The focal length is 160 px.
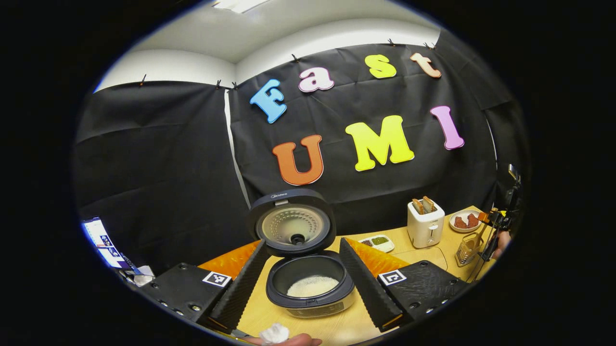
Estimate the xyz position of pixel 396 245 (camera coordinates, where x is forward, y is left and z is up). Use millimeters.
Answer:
(457, -351, -322)

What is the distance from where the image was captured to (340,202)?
2.600ft

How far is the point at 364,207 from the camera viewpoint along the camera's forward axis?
0.744 metres

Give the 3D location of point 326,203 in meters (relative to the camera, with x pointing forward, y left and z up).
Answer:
(0.330, -0.045, -0.078)

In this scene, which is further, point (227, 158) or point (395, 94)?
point (227, 158)

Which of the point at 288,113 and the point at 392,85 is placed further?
the point at 288,113

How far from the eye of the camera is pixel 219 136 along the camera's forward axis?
3.051ft

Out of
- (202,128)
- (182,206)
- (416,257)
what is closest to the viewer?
(416,257)

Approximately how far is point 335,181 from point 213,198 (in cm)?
73.5

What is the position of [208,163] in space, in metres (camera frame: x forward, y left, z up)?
(0.833, 0.617, 0.066)

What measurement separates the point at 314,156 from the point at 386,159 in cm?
40.0

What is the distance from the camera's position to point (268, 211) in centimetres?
32.7

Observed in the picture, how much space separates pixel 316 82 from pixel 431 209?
3.266 ft

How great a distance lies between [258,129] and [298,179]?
1.583ft

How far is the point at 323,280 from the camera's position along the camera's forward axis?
0.337 meters

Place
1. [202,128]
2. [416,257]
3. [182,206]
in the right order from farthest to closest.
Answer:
[202,128], [182,206], [416,257]

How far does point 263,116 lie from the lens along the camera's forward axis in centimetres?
96.6

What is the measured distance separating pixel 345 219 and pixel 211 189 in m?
0.814

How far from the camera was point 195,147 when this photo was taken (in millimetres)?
766

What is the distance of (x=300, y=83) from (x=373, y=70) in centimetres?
49.2

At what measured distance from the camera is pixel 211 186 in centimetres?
81.7

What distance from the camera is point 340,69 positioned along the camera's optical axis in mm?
758

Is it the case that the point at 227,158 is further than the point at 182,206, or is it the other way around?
the point at 227,158
